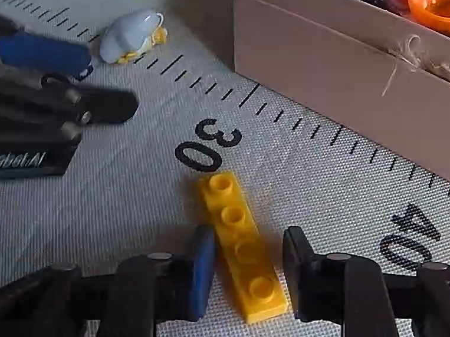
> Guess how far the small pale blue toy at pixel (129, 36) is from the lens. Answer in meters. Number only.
0.235
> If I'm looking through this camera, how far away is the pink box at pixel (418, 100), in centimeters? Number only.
17.7
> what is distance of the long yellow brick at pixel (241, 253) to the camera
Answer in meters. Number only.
0.156
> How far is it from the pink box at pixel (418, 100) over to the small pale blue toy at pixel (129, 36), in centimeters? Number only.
15.5
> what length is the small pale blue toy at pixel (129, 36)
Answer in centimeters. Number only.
4.3
